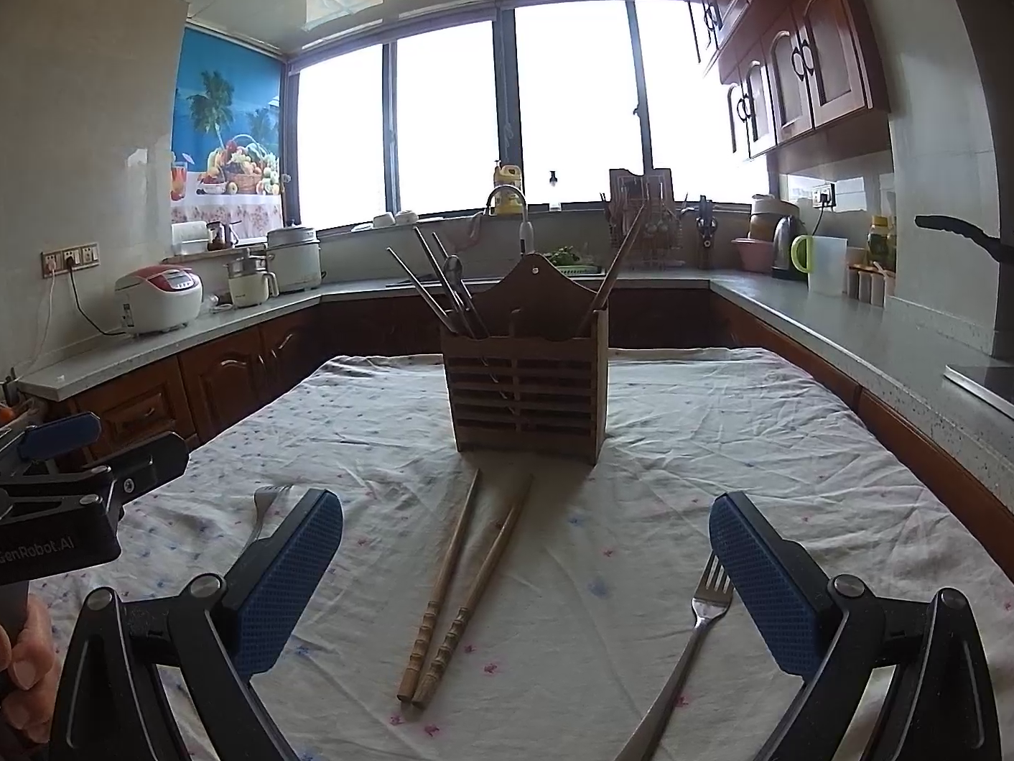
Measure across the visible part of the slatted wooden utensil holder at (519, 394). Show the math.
Actual span ≈ 15.0 cm
Opposite edges: (447, 387), (606, 387)
Span in pixels = 606 − 447 = 159 px
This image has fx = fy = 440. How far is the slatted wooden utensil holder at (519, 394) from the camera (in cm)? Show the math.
Distance = focal length × actual span ÷ span in pixels = 440 × 15.0 ÷ 159 = 41.5 cm
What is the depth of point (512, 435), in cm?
41.9
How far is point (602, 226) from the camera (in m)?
1.859
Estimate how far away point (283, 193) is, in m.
2.203
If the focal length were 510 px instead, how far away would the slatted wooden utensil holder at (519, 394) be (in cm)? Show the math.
Distance = focal length × actual span ÷ span in pixels = 510 × 15.0 ÷ 159 = 48.1 cm
